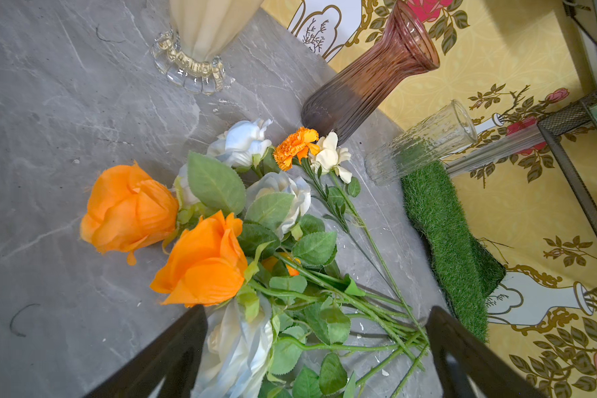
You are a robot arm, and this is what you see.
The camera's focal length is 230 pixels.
Compared with the orange rose at pixel (129, 219), does the orange marigold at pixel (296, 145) have more room between it and the photo's bottom edge?
Answer: yes
If the robot visits the orange marigold first and then the orange rose at pixel (129, 219), which way does it travel between them, right or left?
Answer: left
To have a horizontal scan of the image reach the orange marigold before the orange rose at pixel (129, 219), should it begin at the right or left edge?
Answer: right
